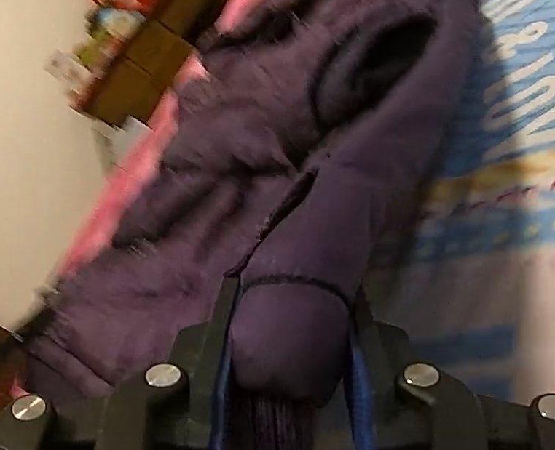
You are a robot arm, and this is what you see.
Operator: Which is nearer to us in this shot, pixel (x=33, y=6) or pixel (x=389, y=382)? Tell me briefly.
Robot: I'd say pixel (x=389, y=382).
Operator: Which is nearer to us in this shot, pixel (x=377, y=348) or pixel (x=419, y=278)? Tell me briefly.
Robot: I'd say pixel (x=377, y=348).
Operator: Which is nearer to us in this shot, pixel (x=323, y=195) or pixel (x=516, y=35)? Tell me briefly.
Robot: I'd say pixel (x=323, y=195).
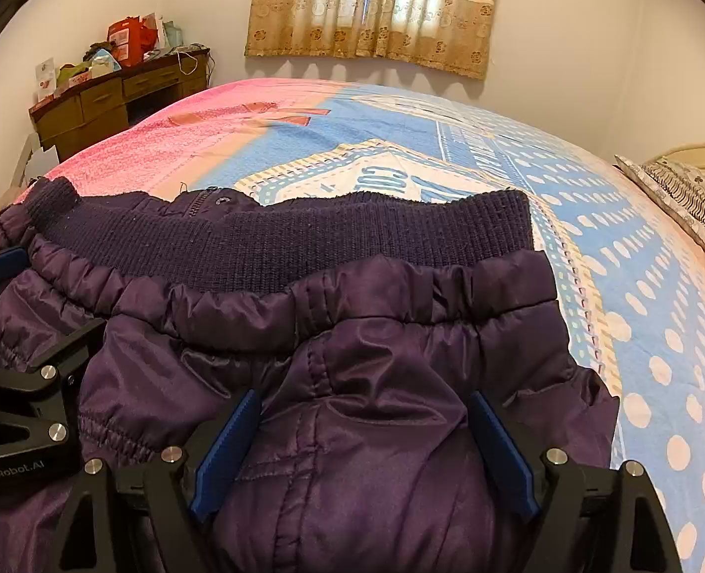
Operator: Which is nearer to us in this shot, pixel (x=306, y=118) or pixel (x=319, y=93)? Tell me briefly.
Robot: I'd say pixel (x=306, y=118).
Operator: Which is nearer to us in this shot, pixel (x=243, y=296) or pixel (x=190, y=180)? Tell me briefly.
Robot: I'd say pixel (x=243, y=296).
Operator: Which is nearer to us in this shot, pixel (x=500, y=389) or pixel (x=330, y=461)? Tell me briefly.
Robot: I'd say pixel (x=330, y=461).
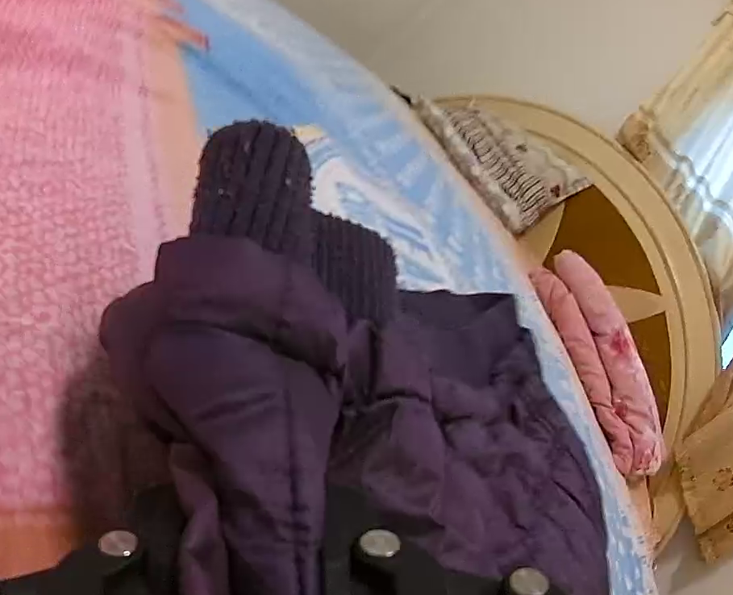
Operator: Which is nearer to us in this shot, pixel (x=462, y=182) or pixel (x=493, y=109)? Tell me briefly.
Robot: I'd say pixel (x=462, y=182).
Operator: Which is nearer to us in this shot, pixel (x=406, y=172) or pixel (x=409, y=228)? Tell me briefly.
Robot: I'd say pixel (x=409, y=228).
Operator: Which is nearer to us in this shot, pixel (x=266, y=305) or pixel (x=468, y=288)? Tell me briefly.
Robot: I'd say pixel (x=266, y=305).
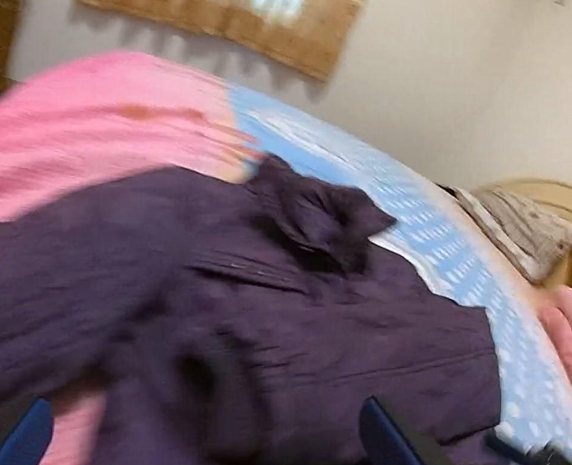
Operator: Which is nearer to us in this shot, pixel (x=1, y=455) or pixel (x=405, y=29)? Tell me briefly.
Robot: I'd say pixel (x=1, y=455).
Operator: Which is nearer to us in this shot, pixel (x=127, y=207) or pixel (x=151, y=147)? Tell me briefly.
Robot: I'd say pixel (x=127, y=207).
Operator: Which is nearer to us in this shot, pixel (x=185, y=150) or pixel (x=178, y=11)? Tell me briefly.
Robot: I'd say pixel (x=185, y=150).
